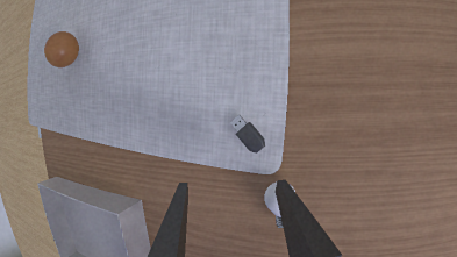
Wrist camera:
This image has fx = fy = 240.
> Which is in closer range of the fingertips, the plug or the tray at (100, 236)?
The plug.
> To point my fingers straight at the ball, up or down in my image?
Up.
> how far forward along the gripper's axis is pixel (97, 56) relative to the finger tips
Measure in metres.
0.188 meters.
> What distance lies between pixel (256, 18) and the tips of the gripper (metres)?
0.162 meters.
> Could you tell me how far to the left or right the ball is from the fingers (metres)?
0.226 meters left.
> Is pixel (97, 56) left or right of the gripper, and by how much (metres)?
0.180 meters left.
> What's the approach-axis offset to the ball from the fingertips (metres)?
0.166 meters.
